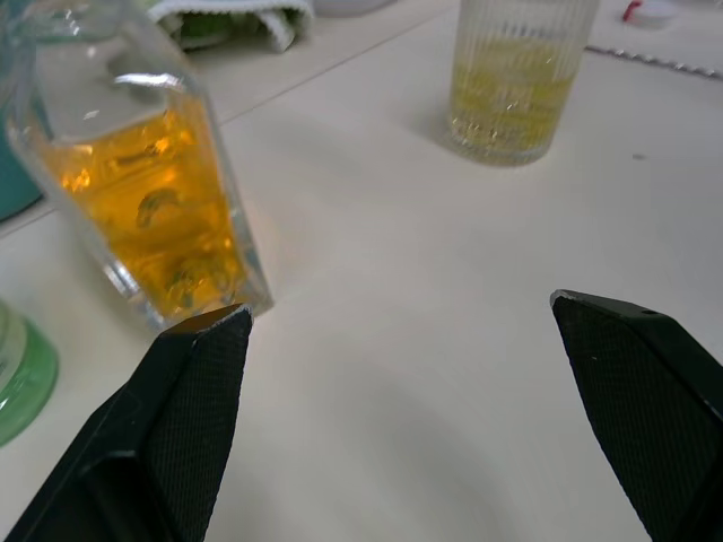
Operator: which one is more distant point [207, 510] or point [121, 208]
Robot: Point [121, 208].
Operator: How far from the camera would you say the square bottle at [158, 213] is? Roughly is fine.
Robot: Approximately 6 inches.
Operator: Check if point [166, 193] is closer to camera than point [26, 226].
Robot: Yep.
Operator: If you measured straight from point [207, 510] to the square bottle at [158, 213] with a ruler, what would you get? Roughly is fine.
Robot: Approximately 4 inches.
